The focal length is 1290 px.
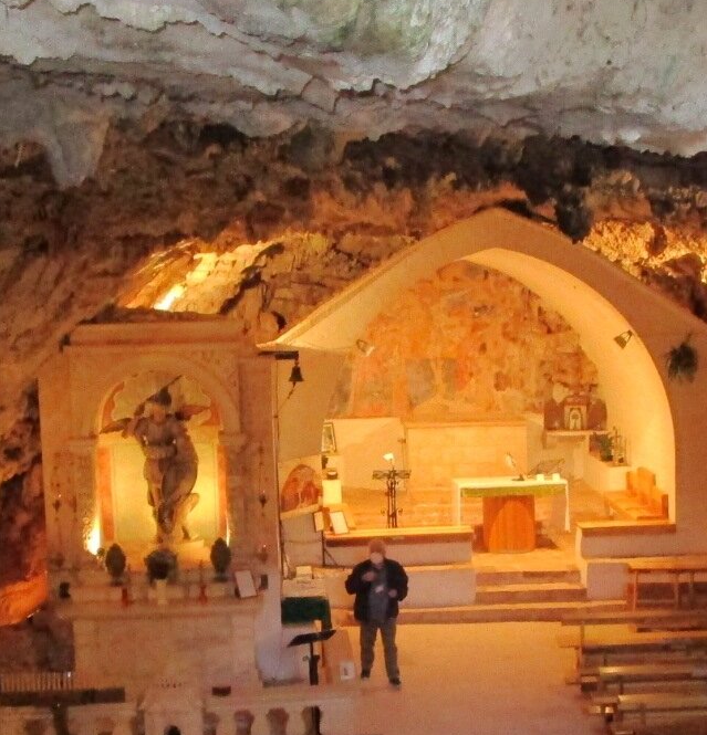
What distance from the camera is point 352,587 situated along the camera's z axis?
13433mm

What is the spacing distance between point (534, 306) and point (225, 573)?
31.8ft

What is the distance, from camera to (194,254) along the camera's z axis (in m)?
17.4

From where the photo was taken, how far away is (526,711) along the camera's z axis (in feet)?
41.1

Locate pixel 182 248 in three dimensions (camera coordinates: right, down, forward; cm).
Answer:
(-217, -150, 1655)

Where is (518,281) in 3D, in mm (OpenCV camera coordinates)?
(2742, -1427, 21411)

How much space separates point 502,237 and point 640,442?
412 centimetres

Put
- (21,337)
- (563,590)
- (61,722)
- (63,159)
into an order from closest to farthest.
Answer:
(63,159), (61,722), (21,337), (563,590)

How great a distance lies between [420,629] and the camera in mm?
15887

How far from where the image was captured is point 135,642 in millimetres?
13891

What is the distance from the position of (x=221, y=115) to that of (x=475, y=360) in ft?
51.4

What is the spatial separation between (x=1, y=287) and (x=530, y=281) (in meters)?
9.13

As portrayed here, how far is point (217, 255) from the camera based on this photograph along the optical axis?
18.2m

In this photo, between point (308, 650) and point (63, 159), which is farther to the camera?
point (308, 650)

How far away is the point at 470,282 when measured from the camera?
22.2 meters

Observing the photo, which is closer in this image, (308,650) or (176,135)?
(176,135)

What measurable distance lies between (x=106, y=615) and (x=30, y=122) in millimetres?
7496

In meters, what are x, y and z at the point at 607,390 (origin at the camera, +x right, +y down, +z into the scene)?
(4.17, 0.38, 20.92)

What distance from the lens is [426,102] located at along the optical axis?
6148 millimetres

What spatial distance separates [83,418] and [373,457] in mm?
7905

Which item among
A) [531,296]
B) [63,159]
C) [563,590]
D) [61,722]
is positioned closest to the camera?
[63,159]

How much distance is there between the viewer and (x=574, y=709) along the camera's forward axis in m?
12.5
